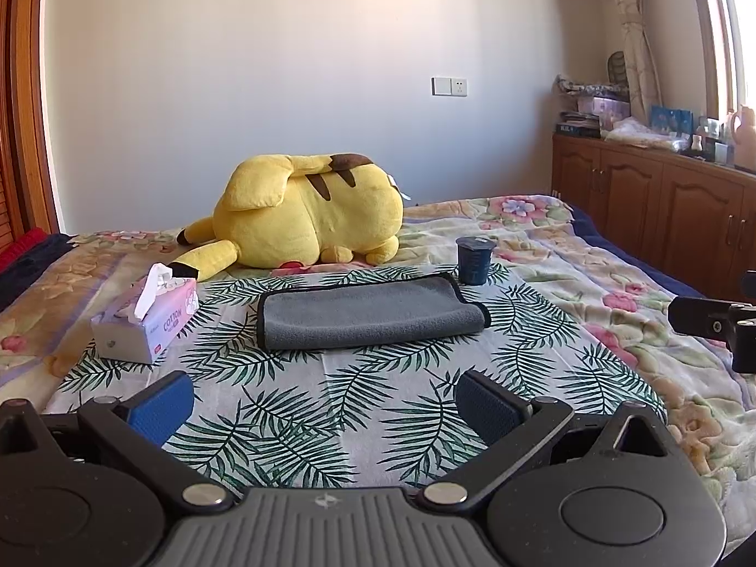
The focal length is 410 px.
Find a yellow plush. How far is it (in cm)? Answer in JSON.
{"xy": [313, 224], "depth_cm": 77.9}
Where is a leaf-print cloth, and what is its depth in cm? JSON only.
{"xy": [368, 394], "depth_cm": 39.3}
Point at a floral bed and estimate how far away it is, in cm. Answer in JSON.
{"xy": [571, 279], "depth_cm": 67.1}
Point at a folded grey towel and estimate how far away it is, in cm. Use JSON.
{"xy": [371, 312], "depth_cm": 53.7}
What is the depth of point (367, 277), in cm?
67.7
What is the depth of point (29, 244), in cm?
75.7
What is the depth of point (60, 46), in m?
1.37
